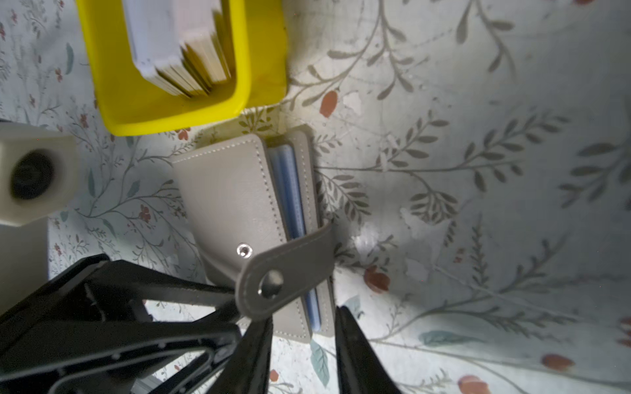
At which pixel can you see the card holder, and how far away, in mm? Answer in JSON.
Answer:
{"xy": [232, 198], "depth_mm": 112}

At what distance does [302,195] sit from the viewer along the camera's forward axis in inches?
4.24

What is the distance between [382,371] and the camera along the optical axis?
0.198 feet

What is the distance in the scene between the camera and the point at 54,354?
3.15 inches

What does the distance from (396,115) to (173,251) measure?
0.606ft

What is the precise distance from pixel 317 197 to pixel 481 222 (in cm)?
6.7

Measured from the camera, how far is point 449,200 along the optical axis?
0.086 meters

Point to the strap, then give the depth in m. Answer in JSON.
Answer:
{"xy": [283, 269], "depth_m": 0.079}

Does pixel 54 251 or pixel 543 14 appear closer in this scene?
pixel 543 14

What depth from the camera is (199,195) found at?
0.123 m

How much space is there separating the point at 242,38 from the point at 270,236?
75 millimetres

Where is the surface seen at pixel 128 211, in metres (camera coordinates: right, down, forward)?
(-0.158, 0.017, 0.198)

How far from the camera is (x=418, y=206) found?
0.300ft

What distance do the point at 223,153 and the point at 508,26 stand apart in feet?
0.378

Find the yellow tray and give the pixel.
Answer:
(171, 119)

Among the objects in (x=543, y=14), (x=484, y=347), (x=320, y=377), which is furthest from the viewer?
(x=320, y=377)

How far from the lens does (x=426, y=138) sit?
0.085m

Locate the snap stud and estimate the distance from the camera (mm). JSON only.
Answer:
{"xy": [244, 250], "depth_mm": 117}

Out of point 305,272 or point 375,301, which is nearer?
point 305,272

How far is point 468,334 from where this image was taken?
0.092 meters

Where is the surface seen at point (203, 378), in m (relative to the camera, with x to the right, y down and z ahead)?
(-0.048, 0.083, 0.105)
